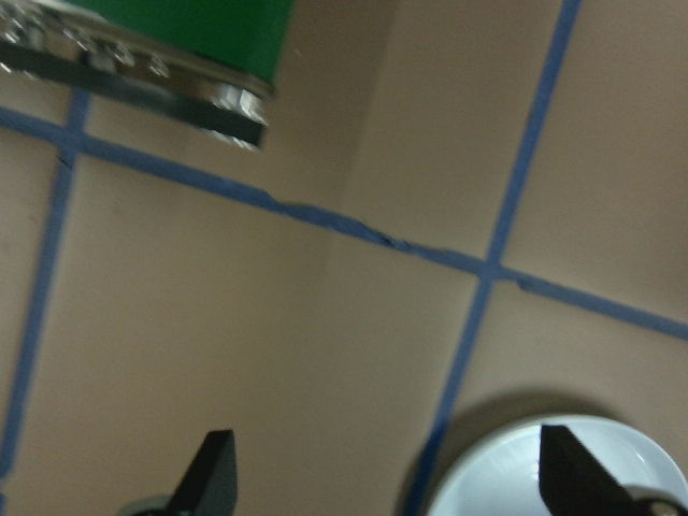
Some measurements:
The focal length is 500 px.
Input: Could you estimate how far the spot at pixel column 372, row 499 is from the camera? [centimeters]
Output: 31.4 centimeters
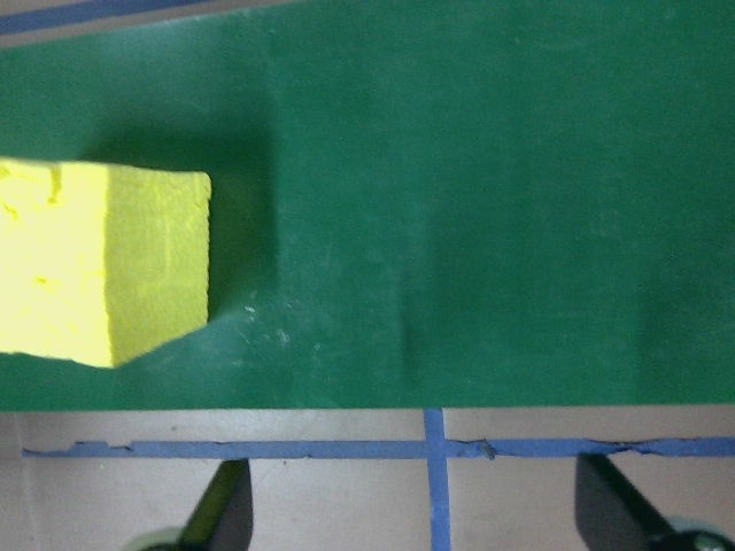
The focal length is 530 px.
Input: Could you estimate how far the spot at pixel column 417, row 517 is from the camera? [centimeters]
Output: 28.8 centimeters
